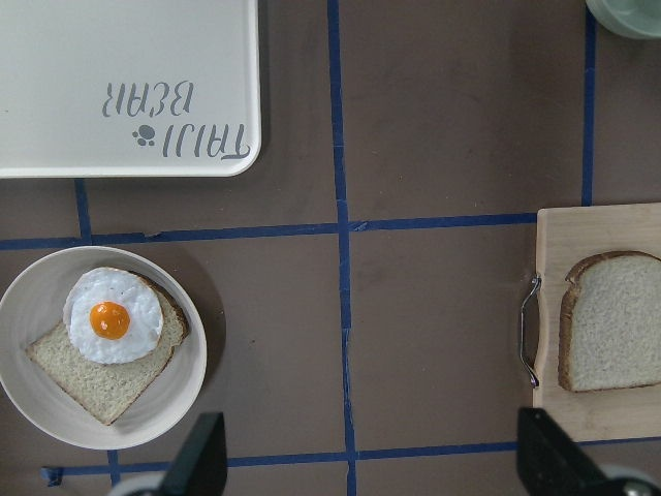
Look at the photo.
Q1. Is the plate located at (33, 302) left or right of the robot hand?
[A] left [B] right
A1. [A]

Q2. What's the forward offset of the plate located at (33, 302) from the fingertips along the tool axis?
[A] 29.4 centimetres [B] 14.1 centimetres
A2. [A]

